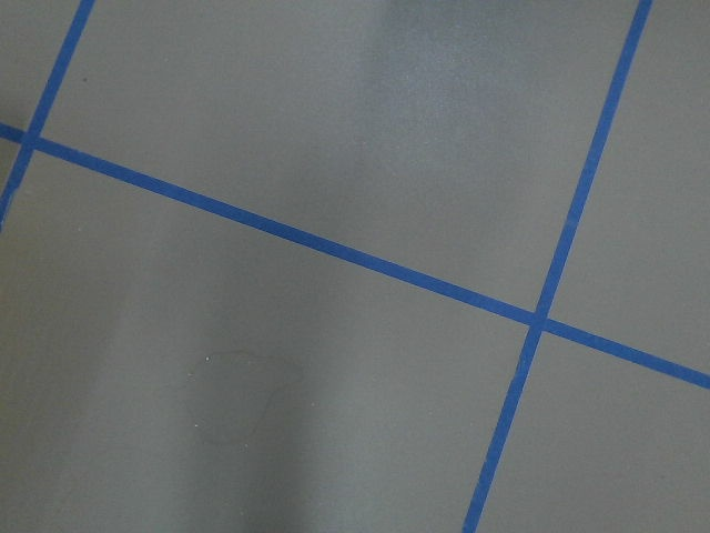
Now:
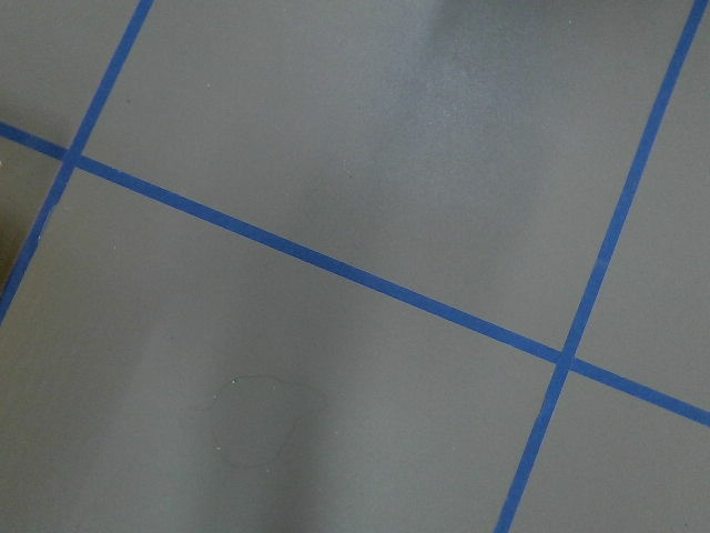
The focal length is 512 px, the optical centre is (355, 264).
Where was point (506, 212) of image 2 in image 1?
[474, 176]
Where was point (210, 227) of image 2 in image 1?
[176, 204]
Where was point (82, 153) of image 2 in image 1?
[41, 135]
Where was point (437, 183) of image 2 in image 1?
[404, 150]
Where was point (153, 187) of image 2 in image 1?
[116, 166]
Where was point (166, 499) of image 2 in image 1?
[147, 478]
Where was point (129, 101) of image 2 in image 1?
[86, 80]
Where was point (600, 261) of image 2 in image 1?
[570, 221]
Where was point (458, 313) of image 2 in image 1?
[430, 280]
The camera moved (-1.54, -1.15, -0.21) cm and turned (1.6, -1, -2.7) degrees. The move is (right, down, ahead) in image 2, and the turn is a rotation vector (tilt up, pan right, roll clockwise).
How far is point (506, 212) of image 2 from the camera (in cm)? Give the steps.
In image 1: (474, 176)
Lens distortion: small
With the camera's turn undone = (474, 176) rotated by (-1.6, 1, 2.7) degrees = (487, 196)
Shift in x = 487 - 506 = -19 px
Pixels from centre = 487 - 355 = 132 px
Depth = (focal length · move right - pixels from centre · move ahead) / shift = (512 · (-1.54) - 132 · (-0.21)) / (-19) = (-788.48 - (-27.72)) / (-19) = -760.76 / (-19) = 40.0 cm
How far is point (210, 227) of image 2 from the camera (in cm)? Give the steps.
In image 1: (176, 204)
Lens distortion: small
With the camera's turn undone = (176, 204) rotated by (-1.6, 1, 2.7) degrees = (189, 211)
Shift in x = 189 - 210 = -21 px
Pixels from centre = 189 - 355 = -166 px
Depth = (focal length · move right - pixels from centre · move ahead) / shift = (512 · (-1.54) - (-166) · (-0.21)) / (-21) = (-788.48 - 34.86) / (-21) = -823.34 / (-21) = 39.2 cm
